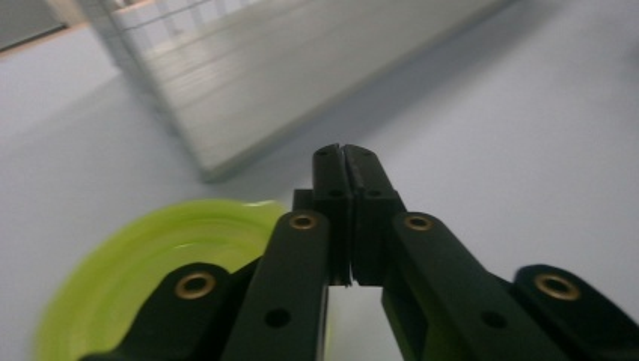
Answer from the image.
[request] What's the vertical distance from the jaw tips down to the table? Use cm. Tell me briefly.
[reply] The tool tip's height over the table is 9.7 cm.
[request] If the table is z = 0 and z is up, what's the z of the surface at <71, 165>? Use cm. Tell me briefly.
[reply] Relative to the table, the height of the surface at <71, 165> is 0.0 cm.
